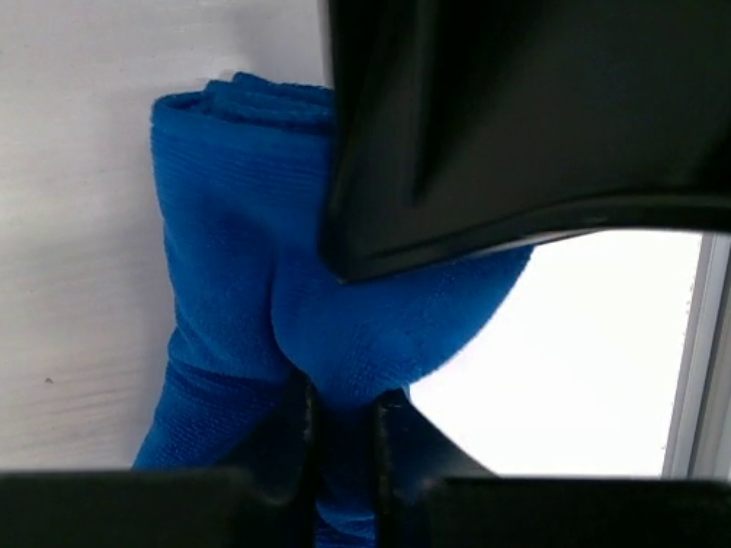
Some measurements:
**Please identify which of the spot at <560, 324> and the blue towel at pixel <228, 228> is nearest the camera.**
the blue towel at pixel <228, 228>

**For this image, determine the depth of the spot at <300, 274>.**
11.4 cm

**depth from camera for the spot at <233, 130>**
10.9 cm

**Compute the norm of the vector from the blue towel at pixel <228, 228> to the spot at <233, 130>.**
2.0 cm

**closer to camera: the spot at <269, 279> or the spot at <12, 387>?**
the spot at <269, 279>

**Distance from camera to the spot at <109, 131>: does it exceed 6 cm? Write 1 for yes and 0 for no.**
1

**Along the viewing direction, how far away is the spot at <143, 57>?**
14.5 cm

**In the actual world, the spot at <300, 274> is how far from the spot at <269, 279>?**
0.7 cm

